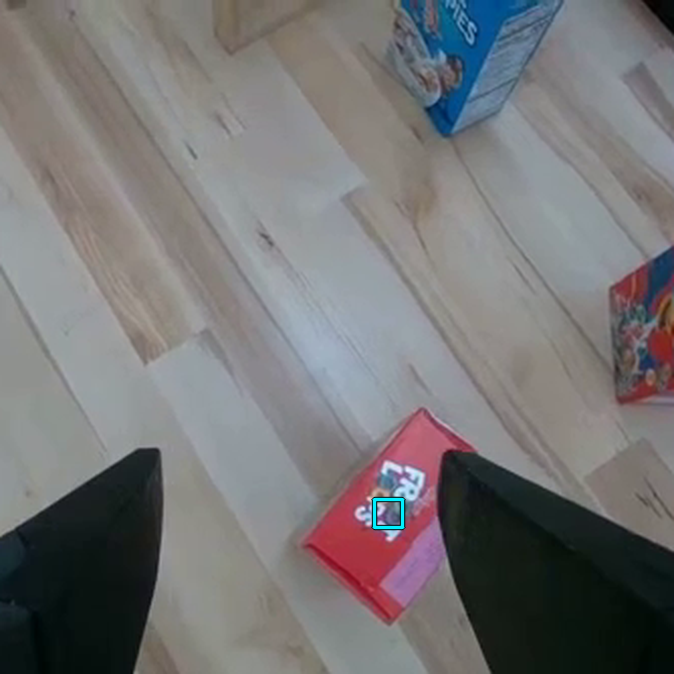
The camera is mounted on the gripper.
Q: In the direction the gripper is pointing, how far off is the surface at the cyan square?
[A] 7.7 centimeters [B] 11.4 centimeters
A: [B] 11.4 centimeters
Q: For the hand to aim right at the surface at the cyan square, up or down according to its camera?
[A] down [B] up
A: [A] down
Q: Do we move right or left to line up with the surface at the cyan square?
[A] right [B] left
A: [A] right
